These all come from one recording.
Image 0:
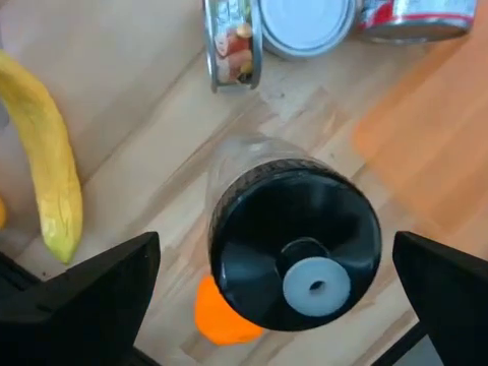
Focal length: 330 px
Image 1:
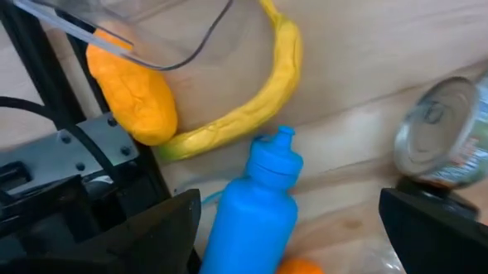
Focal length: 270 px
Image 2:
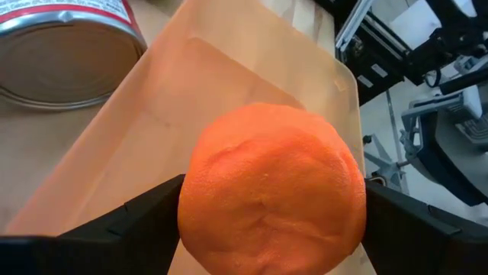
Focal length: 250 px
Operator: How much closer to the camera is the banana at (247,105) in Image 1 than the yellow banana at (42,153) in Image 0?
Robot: 1.6 inches.
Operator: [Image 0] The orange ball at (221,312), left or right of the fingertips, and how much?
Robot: Left by 1.4 inches.
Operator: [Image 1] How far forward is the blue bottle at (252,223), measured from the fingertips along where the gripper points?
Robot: Around 3.8 inches.
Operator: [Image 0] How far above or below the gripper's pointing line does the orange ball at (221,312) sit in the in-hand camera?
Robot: Down by 6.0 inches.
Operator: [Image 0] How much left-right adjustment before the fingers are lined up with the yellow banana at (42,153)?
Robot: Left by 7.4 inches.
